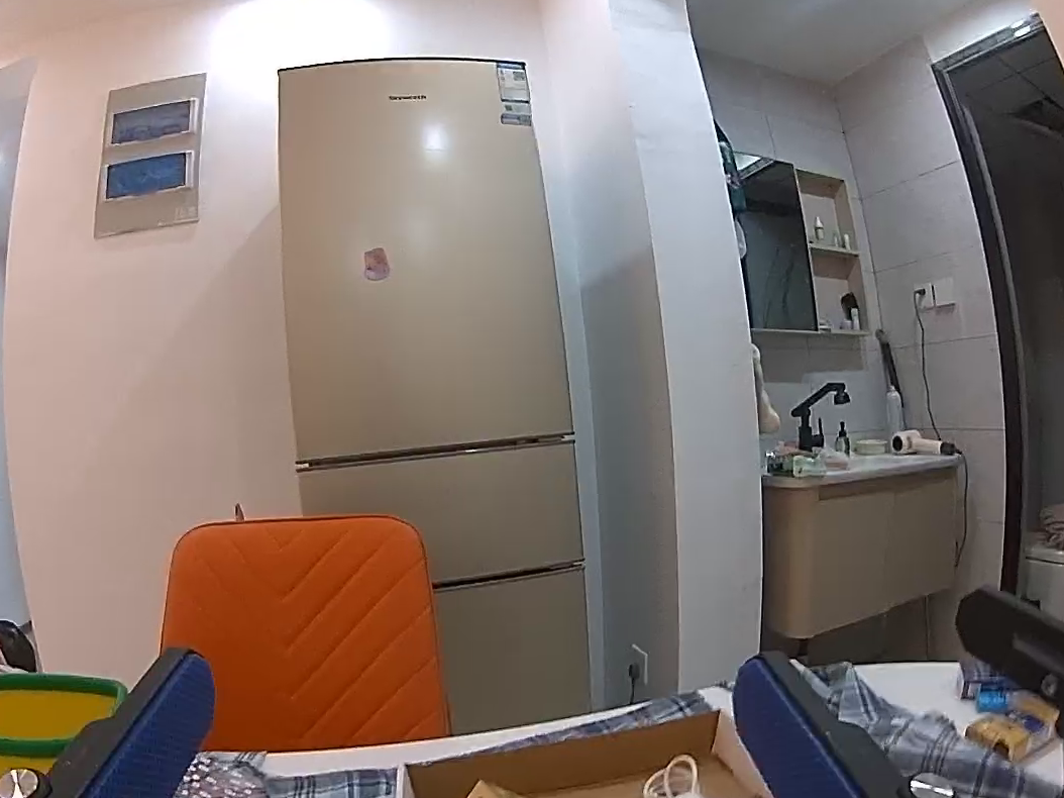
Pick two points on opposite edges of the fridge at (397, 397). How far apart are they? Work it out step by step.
Physical span ≈ 50.7 cm
Opposite edges: (293, 406), (566, 384)
Span in the image = √((566 − 293)² + (406 − 384)²) = 274 px
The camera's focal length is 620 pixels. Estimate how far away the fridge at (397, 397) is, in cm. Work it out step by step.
Depth = focal length × physical span / span in the image = 620 × 50.7 / 274 = 114.7 cm
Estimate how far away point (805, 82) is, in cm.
181.1
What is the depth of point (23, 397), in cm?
141.2
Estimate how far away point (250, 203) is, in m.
1.50
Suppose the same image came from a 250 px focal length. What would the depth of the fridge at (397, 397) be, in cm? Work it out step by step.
Depth = focal length × physical span / span in the image = 250 × 50.7 / 274 = 46.3 cm
